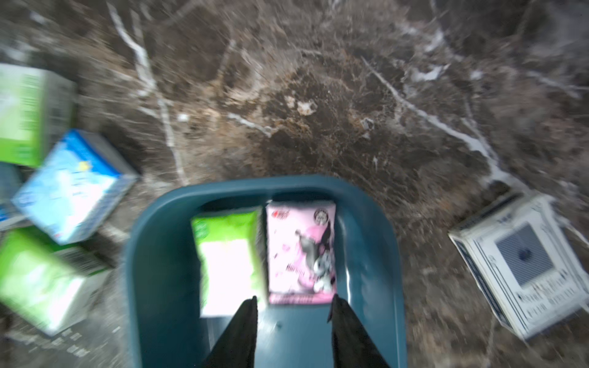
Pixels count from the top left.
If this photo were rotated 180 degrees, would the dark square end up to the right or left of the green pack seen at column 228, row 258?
Left
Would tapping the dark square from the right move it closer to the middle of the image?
Yes
